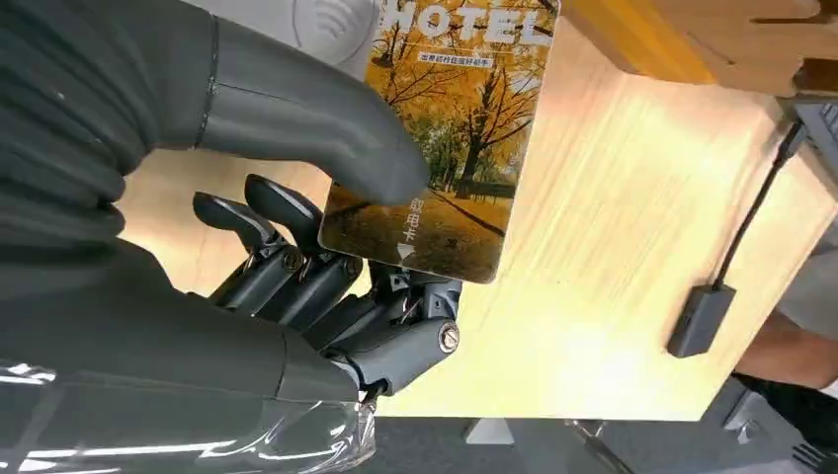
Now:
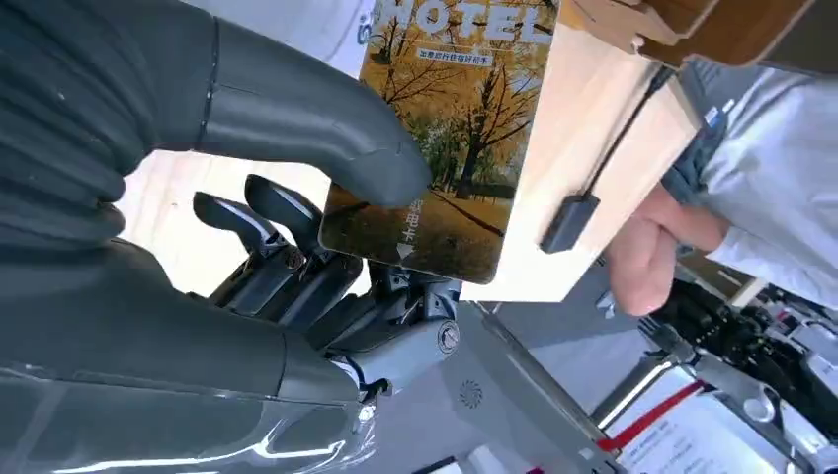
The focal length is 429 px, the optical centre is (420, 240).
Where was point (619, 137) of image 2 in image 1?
[748, 214]
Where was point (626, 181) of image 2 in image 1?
[760, 266]
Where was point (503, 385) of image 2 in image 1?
out of view
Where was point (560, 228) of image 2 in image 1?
[691, 325]
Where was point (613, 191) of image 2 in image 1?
[746, 279]
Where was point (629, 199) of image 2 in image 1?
[768, 289]
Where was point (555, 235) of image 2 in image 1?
[686, 334]
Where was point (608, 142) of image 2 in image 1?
[734, 222]
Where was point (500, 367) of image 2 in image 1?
out of view
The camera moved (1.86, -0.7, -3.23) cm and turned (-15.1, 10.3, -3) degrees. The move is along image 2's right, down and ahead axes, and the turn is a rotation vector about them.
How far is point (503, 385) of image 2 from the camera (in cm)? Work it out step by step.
Match in image 1: out of view, so can't triangulate
Depth ≈ 142.0 cm
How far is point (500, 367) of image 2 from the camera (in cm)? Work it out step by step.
Match in image 1: out of view, so can't triangulate
Depth ≈ 150.5 cm
